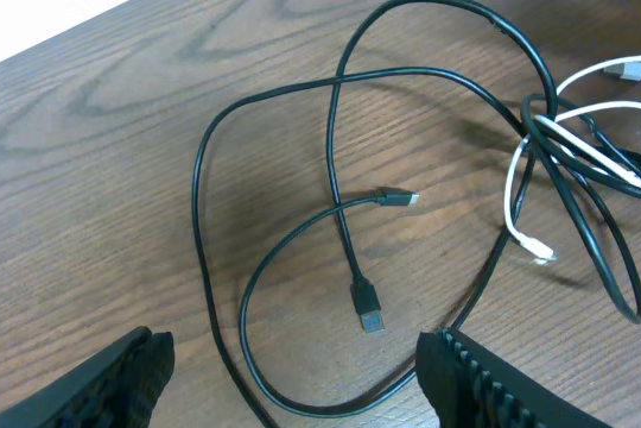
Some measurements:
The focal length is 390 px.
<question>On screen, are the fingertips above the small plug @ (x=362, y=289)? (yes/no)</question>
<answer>no</answer>
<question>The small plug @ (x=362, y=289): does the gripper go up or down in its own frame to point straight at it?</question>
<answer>down</answer>
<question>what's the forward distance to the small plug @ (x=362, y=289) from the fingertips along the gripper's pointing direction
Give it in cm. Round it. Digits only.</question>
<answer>14</answer>
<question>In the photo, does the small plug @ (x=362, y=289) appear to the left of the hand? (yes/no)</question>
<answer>no</answer>
